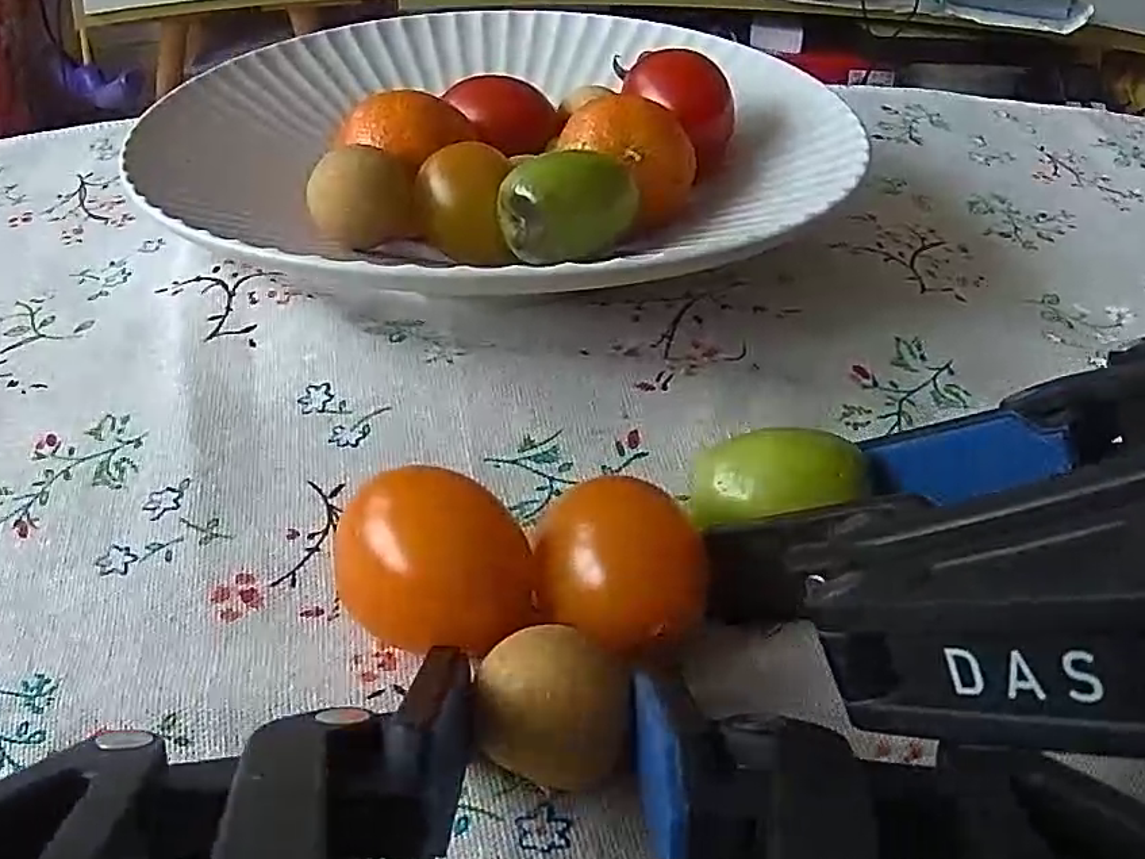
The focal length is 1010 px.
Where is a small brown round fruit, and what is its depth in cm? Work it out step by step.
Pixel: (552, 706)
Edge pixels: (549, 791), (556, 623)
Apparent span = sqrt((556 - 549)**2 + (791 - 623)**2) = 168 px
Real span ~ 2.5 cm
Distance from the camera = focal length * real span / apparent span = 1010 * 2.5 / 168 = 15.0 cm
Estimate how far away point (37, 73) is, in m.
1.153
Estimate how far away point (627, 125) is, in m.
0.245
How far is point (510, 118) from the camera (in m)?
0.283
